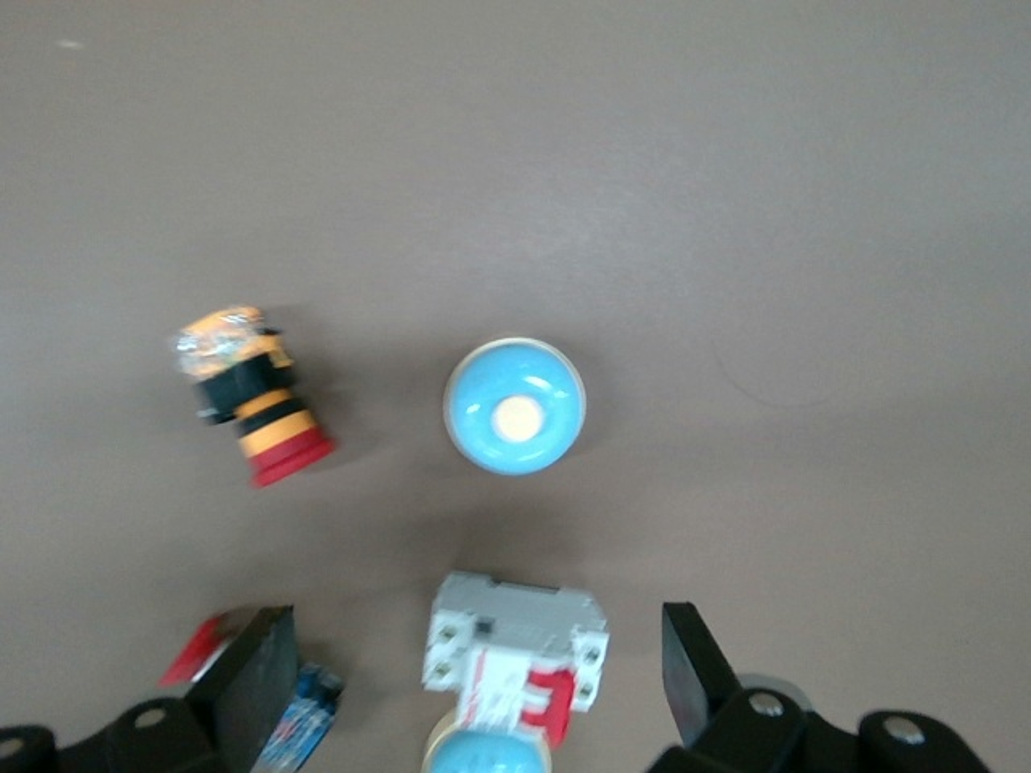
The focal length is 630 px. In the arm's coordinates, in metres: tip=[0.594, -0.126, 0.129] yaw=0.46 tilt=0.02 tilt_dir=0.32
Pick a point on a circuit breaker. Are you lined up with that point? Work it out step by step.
Circuit breaker: pixel (513, 653)
Spot straight below the gripper: (489, 477)
Error right in the image ≈ 0.010 m
Error up in the image ≈ -0.055 m
Image right, in the arm's axes = (cos(yaw), sin(yaw)) = (cos(0.46), sin(0.46)) = (0.896, 0.444)
Image up, in the arm's axes = (-sin(yaw), cos(yaw)) = (-0.444, 0.896)
Move = error right × image right + error up × image up = 0.010 × (0.896, 0.444) + (-0.055) × (-0.444, 0.896) = (0.033, -0.045) m
Goal = tip + move = (0.594, -0.126) + (0.033, -0.045) = (0.627, -0.171) m
Distance to move = √(0.033² + (-0.045)²) = 0.056 m
Lined up (within 0.02 m)? 0.056 ≥ 0.02, so no
